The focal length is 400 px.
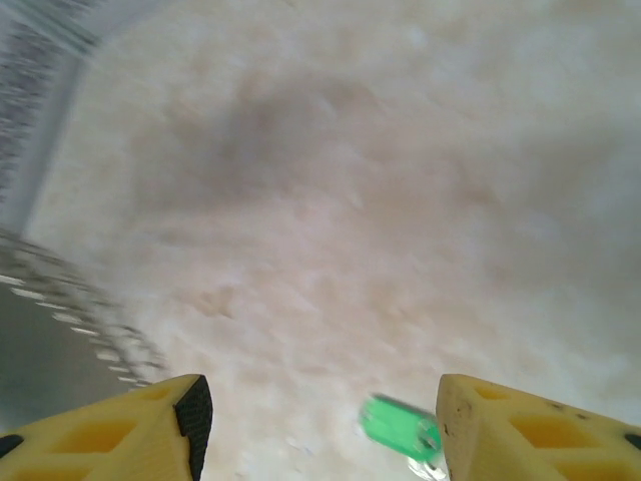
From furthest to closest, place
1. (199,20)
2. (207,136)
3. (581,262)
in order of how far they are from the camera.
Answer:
1. (199,20)
2. (207,136)
3. (581,262)

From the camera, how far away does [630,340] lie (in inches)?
6.73

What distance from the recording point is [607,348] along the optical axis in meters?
0.175

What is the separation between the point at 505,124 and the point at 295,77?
199 millimetres

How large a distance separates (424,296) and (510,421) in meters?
0.163

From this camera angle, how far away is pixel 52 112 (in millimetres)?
718

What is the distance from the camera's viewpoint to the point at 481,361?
0.202 meters

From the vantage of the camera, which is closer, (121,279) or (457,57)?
(457,57)

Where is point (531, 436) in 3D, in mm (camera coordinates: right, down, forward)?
(39, 35, 72)

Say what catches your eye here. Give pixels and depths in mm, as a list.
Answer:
- green key [402,428]: 212 mm

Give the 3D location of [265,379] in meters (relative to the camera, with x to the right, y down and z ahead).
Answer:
(-0.039, 0.095, 0.278)

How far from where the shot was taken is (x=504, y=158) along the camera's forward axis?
0.226 m

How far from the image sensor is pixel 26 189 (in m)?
0.685

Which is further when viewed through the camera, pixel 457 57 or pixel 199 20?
pixel 199 20

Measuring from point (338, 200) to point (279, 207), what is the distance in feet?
0.184

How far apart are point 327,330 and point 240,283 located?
9.4 centimetres

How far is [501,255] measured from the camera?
21.2 centimetres

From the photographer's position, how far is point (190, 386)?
0.272 feet
